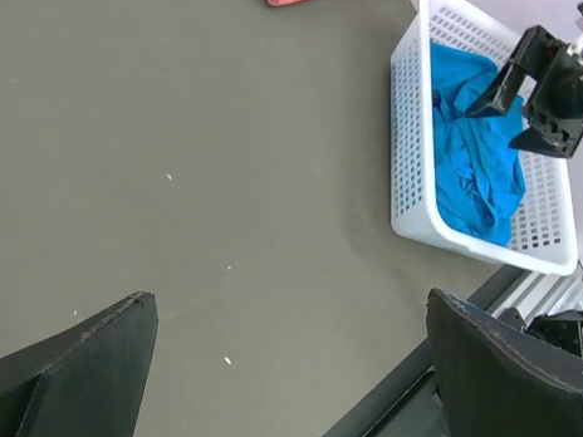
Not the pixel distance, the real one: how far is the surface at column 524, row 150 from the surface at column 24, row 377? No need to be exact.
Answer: Around 65 cm, point to point.
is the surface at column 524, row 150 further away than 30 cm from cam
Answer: Yes.
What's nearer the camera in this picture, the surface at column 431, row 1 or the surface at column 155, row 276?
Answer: It looks like the surface at column 155, row 276 is nearer.
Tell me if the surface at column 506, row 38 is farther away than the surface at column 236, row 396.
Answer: Yes.
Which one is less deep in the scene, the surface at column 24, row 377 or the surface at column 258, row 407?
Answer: The surface at column 24, row 377 is closer to the camera.
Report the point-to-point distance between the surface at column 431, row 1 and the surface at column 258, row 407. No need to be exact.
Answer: 54 cm
